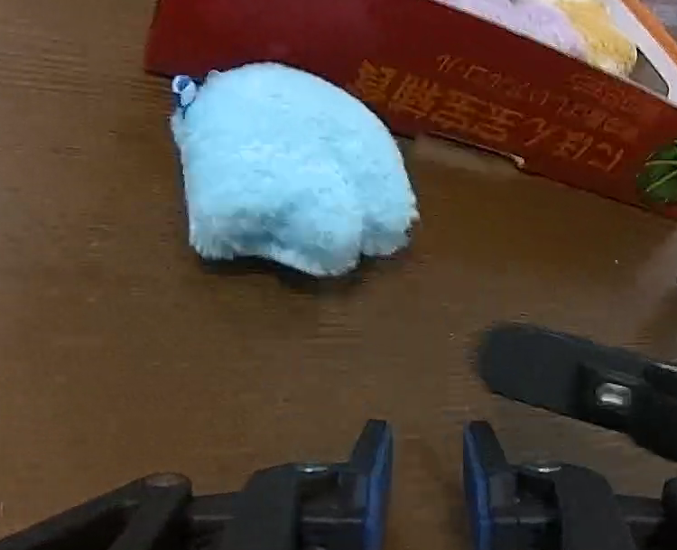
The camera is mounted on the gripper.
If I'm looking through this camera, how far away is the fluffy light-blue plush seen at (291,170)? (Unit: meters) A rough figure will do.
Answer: ~0.20 meters
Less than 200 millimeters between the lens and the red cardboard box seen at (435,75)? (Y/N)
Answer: N
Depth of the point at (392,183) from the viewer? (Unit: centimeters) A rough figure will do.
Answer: ~21 centimeters
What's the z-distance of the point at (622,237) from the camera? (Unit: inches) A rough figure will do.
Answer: ~13 inches
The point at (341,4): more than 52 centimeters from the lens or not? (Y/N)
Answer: N
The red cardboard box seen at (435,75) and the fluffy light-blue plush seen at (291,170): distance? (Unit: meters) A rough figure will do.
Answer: ~0.11 meters
